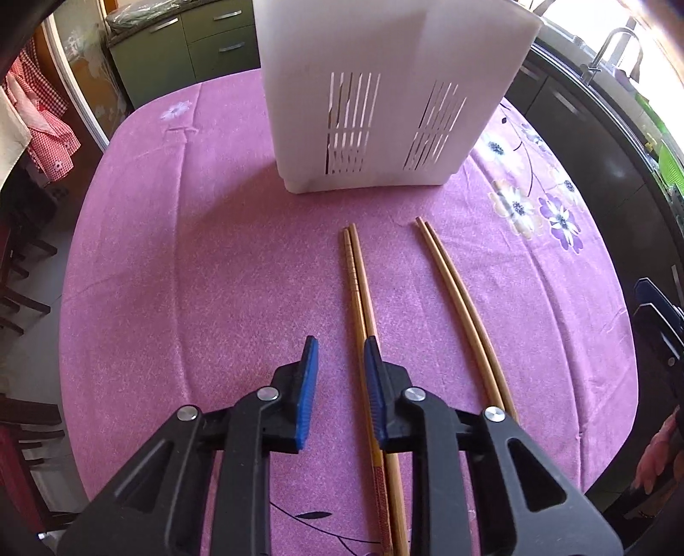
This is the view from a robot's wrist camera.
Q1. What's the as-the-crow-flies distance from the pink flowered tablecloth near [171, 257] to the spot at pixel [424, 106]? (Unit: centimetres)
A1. 18.6

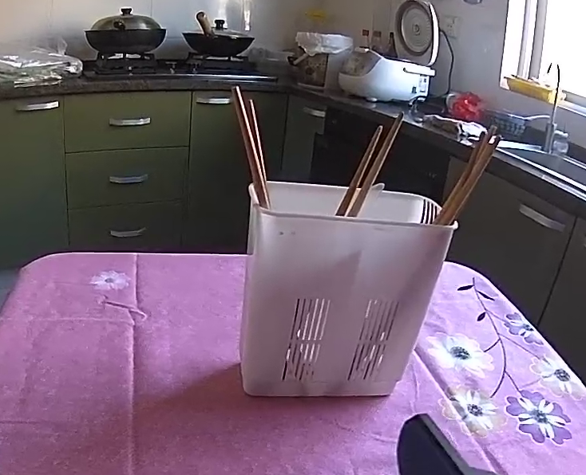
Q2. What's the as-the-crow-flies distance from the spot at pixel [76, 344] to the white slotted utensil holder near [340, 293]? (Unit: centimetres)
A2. 23.5

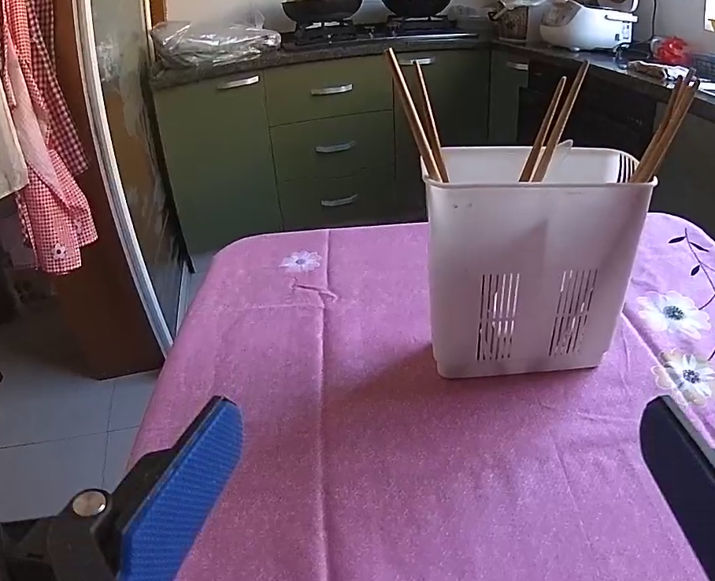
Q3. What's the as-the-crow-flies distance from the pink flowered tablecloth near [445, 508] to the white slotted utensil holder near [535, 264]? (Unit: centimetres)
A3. 15.9

